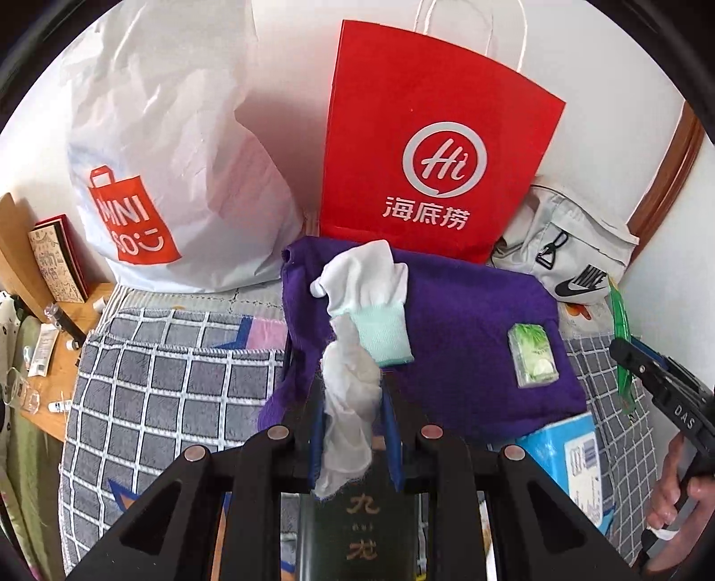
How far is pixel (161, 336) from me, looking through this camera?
Maybe 9.3 inches.
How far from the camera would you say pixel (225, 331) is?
Its depth is about 10.1 inches.
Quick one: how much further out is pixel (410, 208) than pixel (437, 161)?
About 1.9 inches further away.
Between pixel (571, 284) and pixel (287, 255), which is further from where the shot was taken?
Pixel (571, 284) sits farther back.
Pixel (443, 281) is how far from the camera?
Somewhere near 13.0 inches.
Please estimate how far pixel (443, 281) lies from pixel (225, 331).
roughly 10.2 inches
